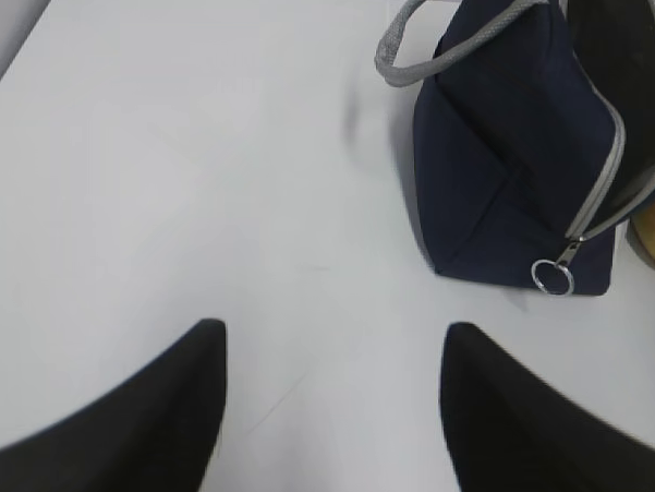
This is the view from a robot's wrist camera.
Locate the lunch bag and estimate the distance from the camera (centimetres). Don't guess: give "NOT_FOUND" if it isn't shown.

[514, 172], 34.2 cm

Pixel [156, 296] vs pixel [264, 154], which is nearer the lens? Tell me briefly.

Of pixel [156, 296] and pixel [264, 154], nearest the camera position is pixel [156, 296].

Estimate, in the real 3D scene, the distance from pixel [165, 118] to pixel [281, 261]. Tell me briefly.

A string stretched from pixel [165, 118] to pixel [281, 261] would measure 18.6 cm.

